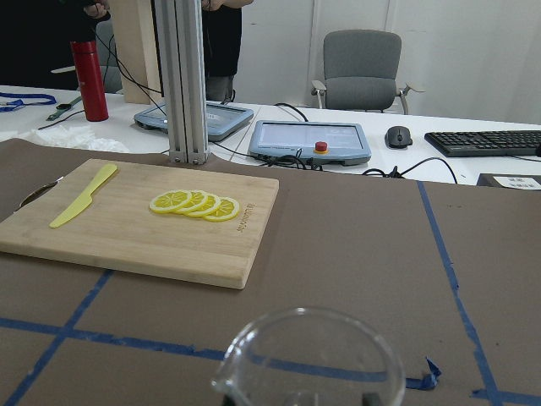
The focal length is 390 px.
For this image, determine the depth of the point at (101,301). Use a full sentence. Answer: In camera coordinates, the point at (101,301) has a depth of 41.4 centimetres.
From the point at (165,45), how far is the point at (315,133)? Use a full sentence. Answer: Measured point to point, the point at (165,45) and the point at (315,133) are 54.3 centimetres apart.
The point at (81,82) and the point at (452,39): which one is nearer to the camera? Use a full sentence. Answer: Comparing the point at (81,82) and the point at (452,39), the smaller distance from the camera belongs to the point at (81,82).
